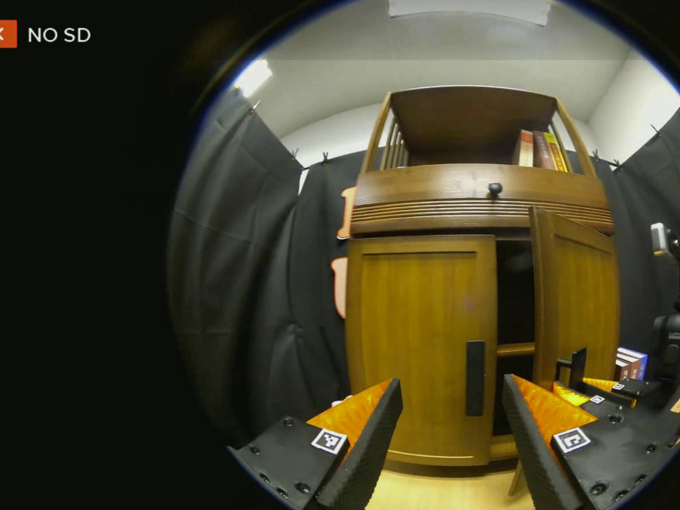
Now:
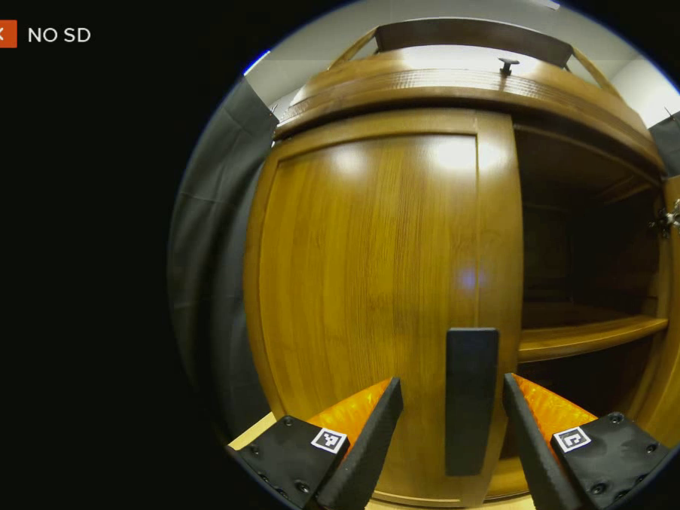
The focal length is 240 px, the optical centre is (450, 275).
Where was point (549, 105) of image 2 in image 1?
[521, 221]
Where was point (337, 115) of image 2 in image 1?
[399, 232]
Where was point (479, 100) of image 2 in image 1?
[477, 228]
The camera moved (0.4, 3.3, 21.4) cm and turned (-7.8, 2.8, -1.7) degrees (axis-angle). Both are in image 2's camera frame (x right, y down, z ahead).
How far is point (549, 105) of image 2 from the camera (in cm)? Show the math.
In image 1: (521, 221)
Lens distortion: too large to triangulate
Estimated depth ≈ 15.9 cm
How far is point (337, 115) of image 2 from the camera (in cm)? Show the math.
In image 1: (399, 232)
Lens distortion: too large to triangulate
Estimated depth ≈ 15.9 cm
